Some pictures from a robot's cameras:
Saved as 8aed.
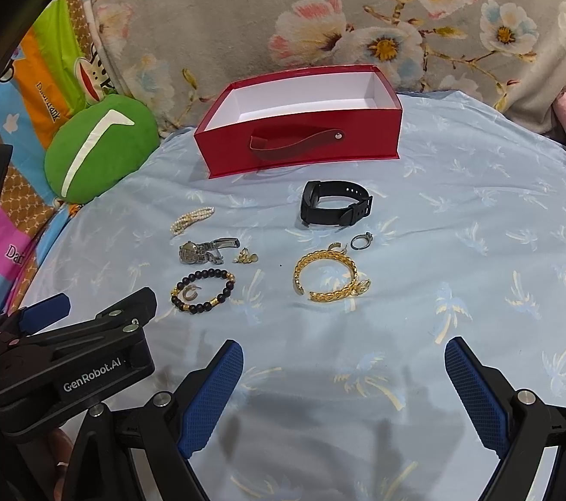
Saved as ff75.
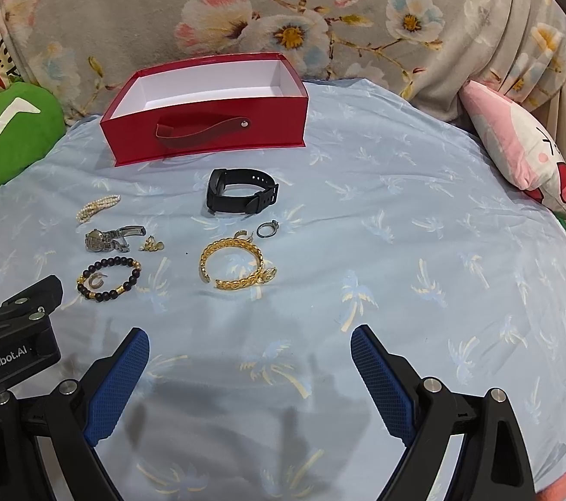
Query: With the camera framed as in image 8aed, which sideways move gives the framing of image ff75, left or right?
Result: right
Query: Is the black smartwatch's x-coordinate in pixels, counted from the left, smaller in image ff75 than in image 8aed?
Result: yes
